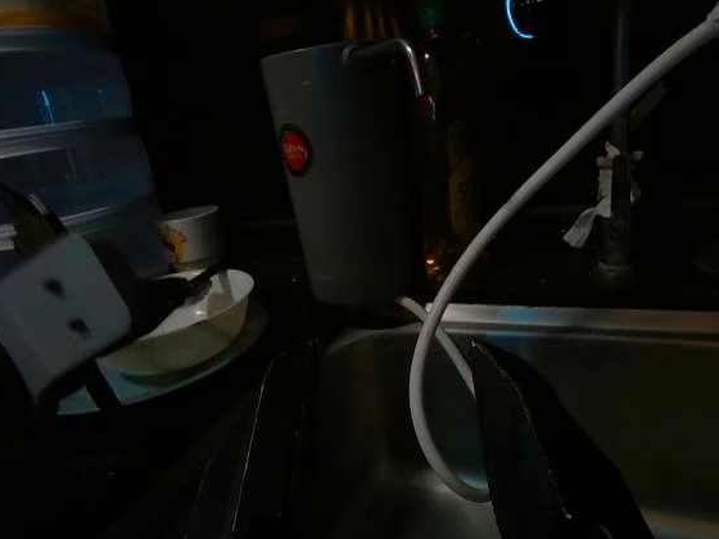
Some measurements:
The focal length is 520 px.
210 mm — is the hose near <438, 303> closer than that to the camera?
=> No
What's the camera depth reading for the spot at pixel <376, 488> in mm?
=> The spot at pixel <376, 488> sits about 539 mm away.
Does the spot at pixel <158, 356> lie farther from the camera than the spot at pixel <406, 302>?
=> No
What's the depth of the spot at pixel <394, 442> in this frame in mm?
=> Its depth is about 538 mm.
